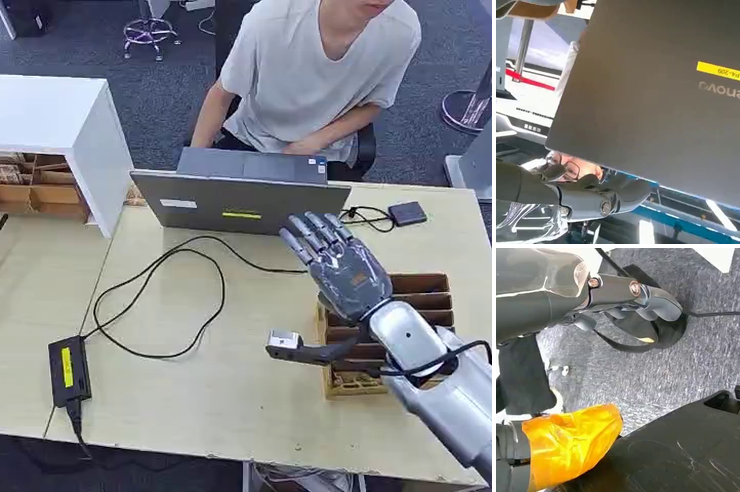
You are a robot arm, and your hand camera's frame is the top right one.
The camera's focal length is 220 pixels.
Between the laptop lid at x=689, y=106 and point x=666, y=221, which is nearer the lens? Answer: The laptop lid at x=689, y=106.
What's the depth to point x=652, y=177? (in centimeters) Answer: Roughly 23.9 cm.
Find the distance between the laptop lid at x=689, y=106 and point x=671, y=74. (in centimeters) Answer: Roughly 4.5 cm.
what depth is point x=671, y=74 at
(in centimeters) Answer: Roughly 27.3 cm.
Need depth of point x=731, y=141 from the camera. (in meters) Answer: Roughly 0.253 m.
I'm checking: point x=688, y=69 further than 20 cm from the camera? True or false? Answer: True.
